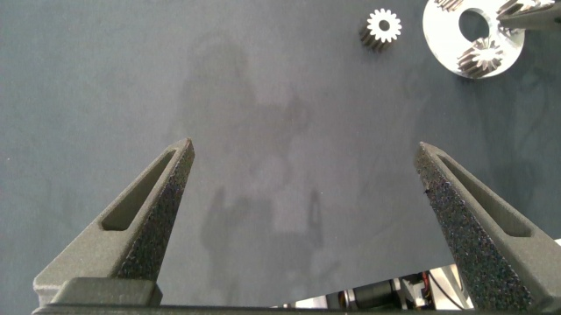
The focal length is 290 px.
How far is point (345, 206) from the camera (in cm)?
33.4
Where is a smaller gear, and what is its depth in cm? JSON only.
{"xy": [380, 31], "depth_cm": 33.8}
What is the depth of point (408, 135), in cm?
35.3
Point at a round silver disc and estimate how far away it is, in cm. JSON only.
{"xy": [449, 44], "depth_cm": 37.1}
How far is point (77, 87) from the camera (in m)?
0.31
